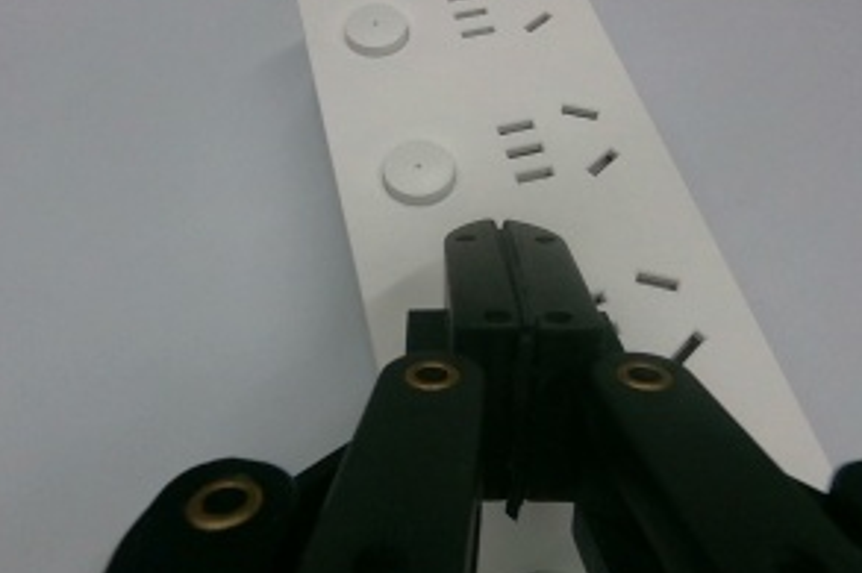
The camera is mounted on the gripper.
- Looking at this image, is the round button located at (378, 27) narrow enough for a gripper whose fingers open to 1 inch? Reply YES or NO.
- YES
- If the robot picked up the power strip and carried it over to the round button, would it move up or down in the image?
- up
